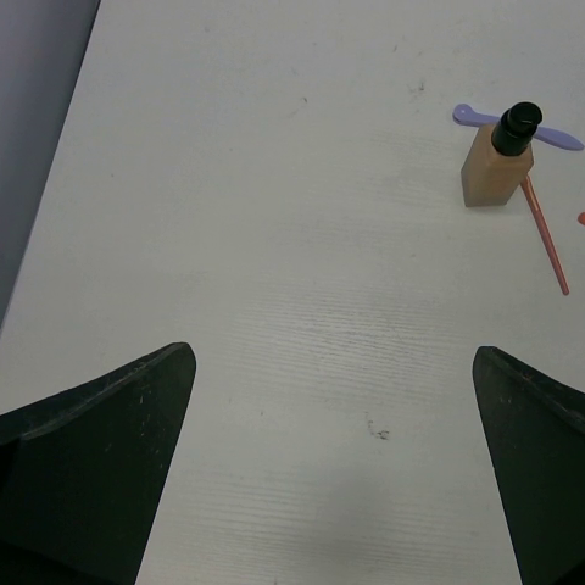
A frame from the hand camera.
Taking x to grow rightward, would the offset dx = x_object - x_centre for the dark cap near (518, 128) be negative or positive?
positive
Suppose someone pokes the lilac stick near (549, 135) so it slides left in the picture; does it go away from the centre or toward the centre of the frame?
toward the centre
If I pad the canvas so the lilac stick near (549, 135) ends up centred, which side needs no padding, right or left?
left
